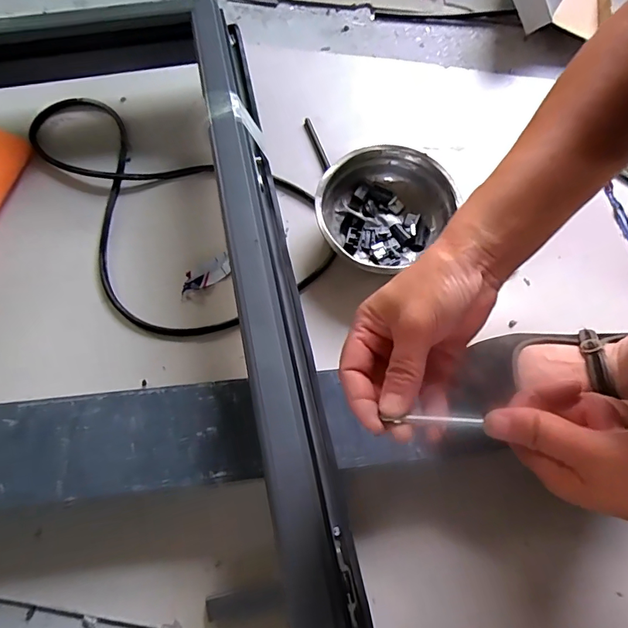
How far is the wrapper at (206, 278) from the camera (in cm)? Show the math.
Opposite edges: (181, 289), (229, 263)
True size ≈ 7.0 cm
Size in the image = √((229 − 181)² + (289 − 263)²) = 55 px
Focal length ≈ 450 px
Distance from the camera = focal length × true size / size in the image = 450 × 7.0 / 55 = 57.3 cm
